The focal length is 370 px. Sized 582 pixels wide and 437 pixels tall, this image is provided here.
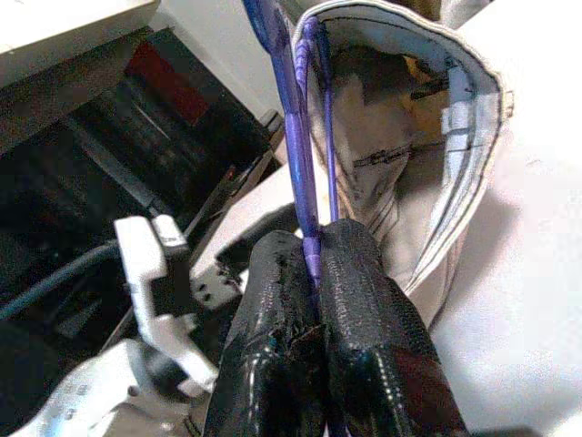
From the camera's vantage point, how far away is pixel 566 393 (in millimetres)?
169

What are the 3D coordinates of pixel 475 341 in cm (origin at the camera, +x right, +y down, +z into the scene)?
(10.8, 7.6, 21.7)

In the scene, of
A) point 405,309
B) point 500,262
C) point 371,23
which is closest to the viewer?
point 405,309

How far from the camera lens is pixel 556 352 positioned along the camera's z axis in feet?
0.600

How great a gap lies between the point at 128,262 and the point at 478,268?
0.223 meters

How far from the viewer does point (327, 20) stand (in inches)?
6.76

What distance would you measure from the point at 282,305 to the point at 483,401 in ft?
0.598

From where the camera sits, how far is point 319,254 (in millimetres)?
81

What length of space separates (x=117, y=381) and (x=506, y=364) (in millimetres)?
213

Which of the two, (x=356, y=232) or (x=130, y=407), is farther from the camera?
(x=130, y=407)

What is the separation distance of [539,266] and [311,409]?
0.725ft

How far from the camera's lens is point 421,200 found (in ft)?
1.080

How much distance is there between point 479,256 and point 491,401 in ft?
0.342

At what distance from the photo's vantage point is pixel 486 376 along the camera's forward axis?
7.83 inches

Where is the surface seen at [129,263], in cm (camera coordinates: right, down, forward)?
(-8.0, 2.4, 18.0)

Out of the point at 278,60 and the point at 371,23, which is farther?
the point at 371,23

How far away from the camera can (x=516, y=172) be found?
299 mm

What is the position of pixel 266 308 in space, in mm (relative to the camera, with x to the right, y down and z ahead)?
(-4, 16, 62)

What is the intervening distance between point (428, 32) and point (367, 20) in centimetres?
2.9

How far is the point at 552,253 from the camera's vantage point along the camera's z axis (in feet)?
0.734

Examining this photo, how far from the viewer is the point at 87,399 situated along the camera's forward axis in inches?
8.11

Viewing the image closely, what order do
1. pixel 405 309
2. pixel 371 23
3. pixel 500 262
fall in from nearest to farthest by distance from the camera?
pixel 405 309, pixel 371 23, pixel 500 262

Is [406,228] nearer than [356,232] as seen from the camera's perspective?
No
